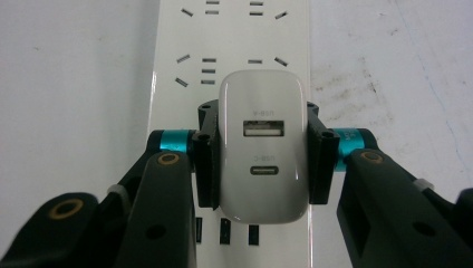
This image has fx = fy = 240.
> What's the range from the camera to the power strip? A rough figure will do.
5 inches
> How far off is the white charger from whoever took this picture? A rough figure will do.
4 inches
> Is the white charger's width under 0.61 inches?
no
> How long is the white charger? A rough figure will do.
2 inches
